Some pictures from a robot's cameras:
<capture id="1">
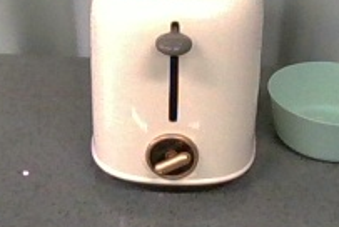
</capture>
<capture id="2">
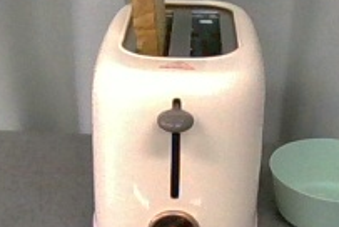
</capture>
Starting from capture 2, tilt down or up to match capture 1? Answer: down
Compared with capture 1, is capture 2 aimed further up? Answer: yes
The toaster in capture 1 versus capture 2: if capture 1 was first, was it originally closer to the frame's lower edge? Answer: no
